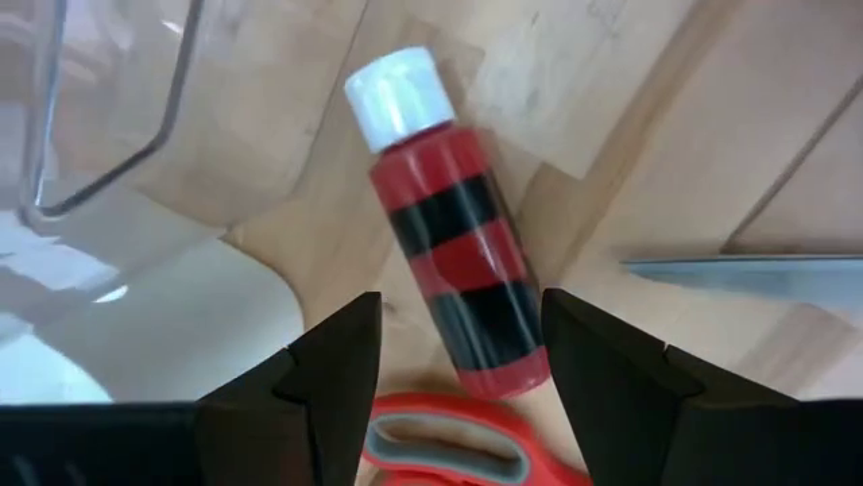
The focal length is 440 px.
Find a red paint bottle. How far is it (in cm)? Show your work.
Position in the image: (452, 243)
Opposite edges: (384, 57), (523, 392)
Size in the image = √((523 − 384)² + (392 − 57)²) = 363 px
Physical size ≈ 10.2 cm
Distance = focal length × physical size ÷ size in the image = 440 × 10.2 ÷ 363 = 12.4 cm
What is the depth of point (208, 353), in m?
0.133
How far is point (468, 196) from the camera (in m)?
0.118
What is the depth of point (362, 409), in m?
0.087
